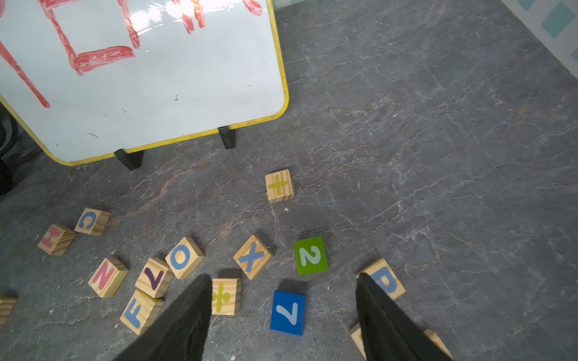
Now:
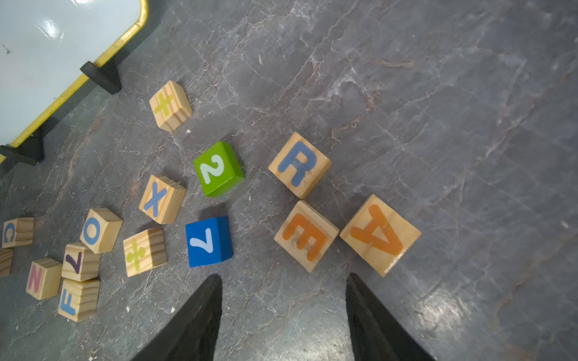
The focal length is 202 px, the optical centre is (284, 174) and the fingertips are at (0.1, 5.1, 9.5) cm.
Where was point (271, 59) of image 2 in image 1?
[367, 189]
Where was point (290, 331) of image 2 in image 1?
out of view
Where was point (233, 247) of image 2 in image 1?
[305, 324]
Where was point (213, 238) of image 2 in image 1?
[298, 313]
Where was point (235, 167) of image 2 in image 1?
[326, 260]
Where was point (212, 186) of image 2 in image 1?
[307, 270]
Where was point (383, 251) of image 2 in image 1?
out of view
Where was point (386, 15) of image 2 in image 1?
[456, 202]
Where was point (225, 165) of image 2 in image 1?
[322, 257]
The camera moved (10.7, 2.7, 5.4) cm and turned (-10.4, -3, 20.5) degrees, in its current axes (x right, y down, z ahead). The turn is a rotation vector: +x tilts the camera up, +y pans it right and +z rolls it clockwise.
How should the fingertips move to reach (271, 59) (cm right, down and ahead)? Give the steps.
Match in image 1: (367, 189)
Lens distortion: small
Corrected for the turn = (367, 189) rotated by (10.4, 3, -20.5) degrees = (374, 120)
Shift in x = 374 − 271 = 103 px
Pixels from centre = 374 − 284 = 90 px
Depth = (focal length × move right − pixels from centre × move ahead) ÷ shift = (202 × 10.7 − 90 × 5.4) ÷ 103 = (2161.4 − 486) ÷ 103 = 1675.4 ÷ 103 = 16.3 cm
Right of the camera ≈ -1.0 cm
Down from the camera ≈ -8.7 cm
From the fingertips = (right, down, depth) − fingertips = (-1.0, -8.7, 16.3) − (0.1, 5.1, 9.5) = (-1.1, -13.8, 6.8) cm
Between the fingers? no
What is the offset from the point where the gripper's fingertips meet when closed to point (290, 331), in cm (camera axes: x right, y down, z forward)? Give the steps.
Match in image 1: out of view, so can't triangulate
Depth by eye ≈ 13.4 cm
Right of the camera ≈ 0.4 cm
Down from the camera ≈ 9.7 cm
From the fingertips = (right, down, depth) − fingertips = (0.4, 9.7, 13.4) − (0.1, 5.1, 9.5) = (0.3, 4.6, 3.9) cm
Between the fingers? no
